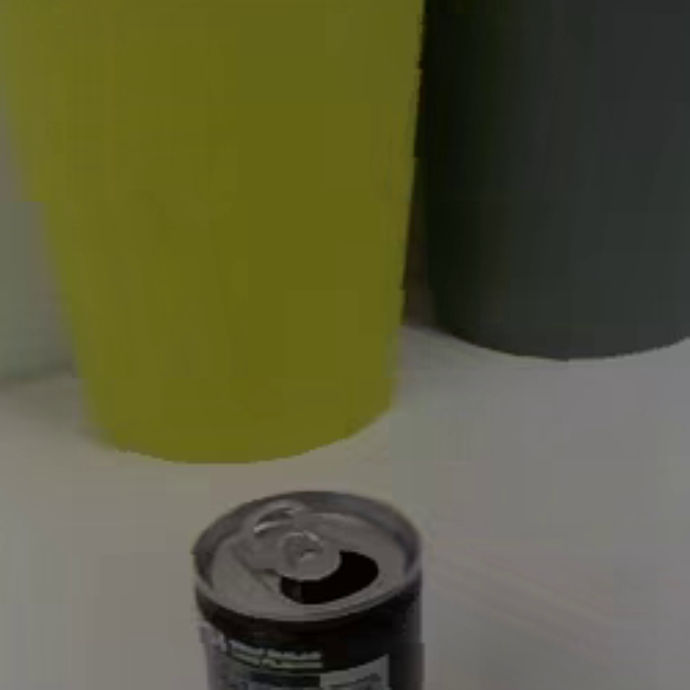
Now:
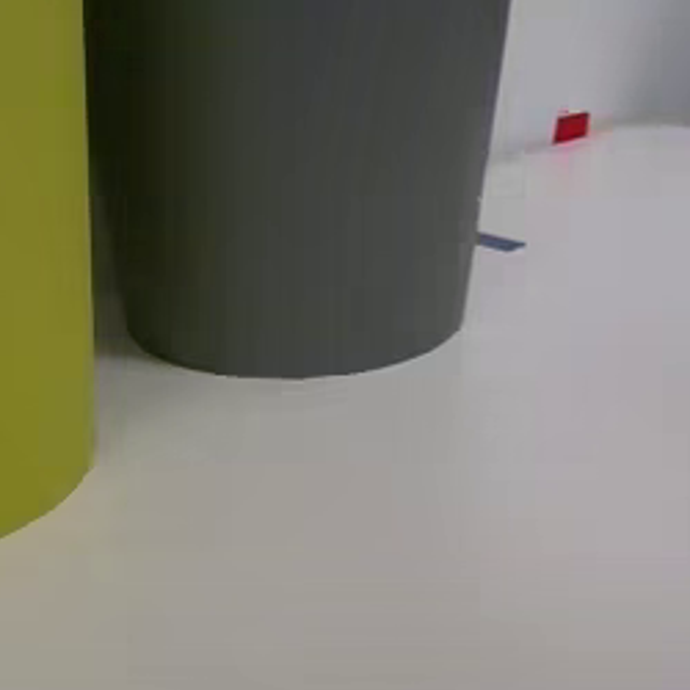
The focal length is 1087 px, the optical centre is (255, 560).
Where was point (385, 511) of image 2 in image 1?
[593, 460]
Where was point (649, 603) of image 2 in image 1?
out of view
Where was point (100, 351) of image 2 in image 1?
[413, 325]
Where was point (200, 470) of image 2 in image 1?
[467, 418]
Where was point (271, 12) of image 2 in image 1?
[562, 87]
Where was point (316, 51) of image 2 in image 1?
[593, 115]
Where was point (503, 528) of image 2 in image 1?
[678, 480]
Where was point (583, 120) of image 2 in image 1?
out of view
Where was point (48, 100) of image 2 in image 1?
[387, 159]
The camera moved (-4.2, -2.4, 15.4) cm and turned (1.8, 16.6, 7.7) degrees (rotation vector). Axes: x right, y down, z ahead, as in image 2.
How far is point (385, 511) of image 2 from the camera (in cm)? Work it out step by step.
Same point in image 1: (593, 460)
Lens distortion: small
Corrected for the turn = (593, 460) rotated by (-1.8, -16.6, -7.7) degrees = (255, 476)
Shift in x = 255 - 385 = -130 px
Pixels from centre = 255 - 255 = 0 px
Depth = (focal length * move right - pixels from centre * move ahead) / shift = (1087 * (-4.2) - 0 * 15.4) / (-130) = (-4565.4 - 0) / (-130) = -4565.4 / (-130) = 35.1 cm
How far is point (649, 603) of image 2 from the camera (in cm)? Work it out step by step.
Same point in image 1: out of view, so can't triangulate
Depth by eye: about 30.0 cm
